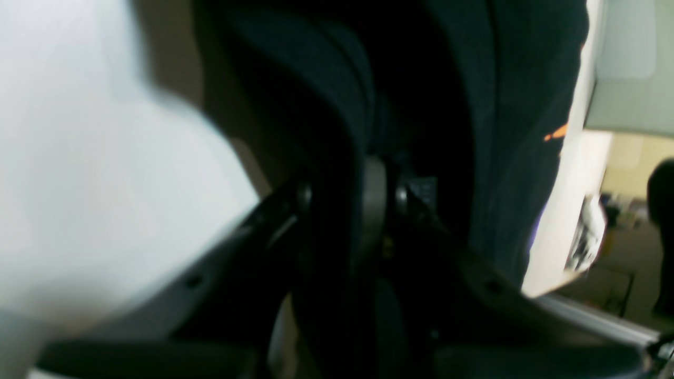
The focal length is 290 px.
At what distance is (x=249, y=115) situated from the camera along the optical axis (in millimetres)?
97

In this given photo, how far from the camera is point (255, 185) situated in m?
0.10
